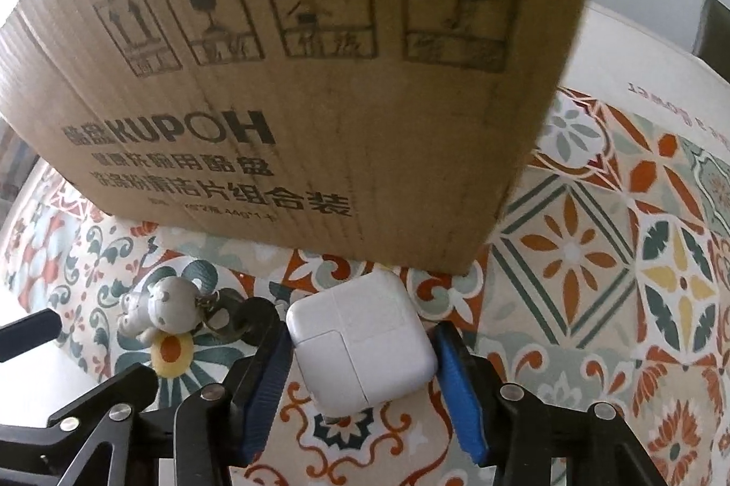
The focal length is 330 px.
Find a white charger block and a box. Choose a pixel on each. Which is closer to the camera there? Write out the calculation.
White charger block: pixel (363, 351), depth: about 10.3 cm
Box: pixel (331, 66), depth: about 5.3 cm
Depths: 5.3 < 10.3
Closer: box
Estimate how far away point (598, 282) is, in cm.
13.4
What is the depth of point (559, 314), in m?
0.131
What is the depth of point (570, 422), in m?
0.062
